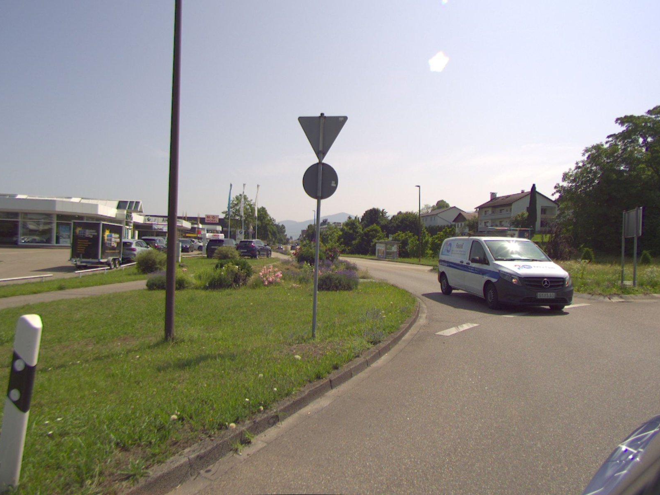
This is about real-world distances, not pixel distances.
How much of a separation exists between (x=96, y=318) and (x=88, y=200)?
46.5 m

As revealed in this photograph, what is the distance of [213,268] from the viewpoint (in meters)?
14.3

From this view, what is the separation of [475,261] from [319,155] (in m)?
6.96

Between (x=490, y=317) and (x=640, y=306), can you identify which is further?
(x=640, y=306)

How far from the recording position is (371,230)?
77.5 m

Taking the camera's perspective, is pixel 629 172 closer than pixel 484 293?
No

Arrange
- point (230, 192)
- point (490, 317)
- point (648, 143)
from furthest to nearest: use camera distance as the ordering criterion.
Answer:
point (648, 143)
point (230, 192)
point (490, 317)

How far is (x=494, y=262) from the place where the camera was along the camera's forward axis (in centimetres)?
1101

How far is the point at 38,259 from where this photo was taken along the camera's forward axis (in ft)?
84.1

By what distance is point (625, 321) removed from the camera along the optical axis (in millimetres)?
8886

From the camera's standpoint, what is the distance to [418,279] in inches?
751

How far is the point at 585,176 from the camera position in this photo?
61878mm

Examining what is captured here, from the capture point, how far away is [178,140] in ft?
21.0

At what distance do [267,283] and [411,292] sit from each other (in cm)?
470

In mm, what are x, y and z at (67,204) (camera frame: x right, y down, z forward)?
(-25936, -4043, 38763)

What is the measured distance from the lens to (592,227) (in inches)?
2374

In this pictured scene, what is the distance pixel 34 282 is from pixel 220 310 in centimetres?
1022

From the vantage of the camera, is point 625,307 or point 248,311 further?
point 625,307

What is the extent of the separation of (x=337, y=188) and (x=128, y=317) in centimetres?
553

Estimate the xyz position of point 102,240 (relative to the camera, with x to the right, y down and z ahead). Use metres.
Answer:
(-12.75, -0.38, 22.14)

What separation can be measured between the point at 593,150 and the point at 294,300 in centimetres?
6742

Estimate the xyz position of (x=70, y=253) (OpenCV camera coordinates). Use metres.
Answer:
(-14.27, 0.32, 21.58)

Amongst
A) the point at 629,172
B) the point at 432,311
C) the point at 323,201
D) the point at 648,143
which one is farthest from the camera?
the point at 648,143
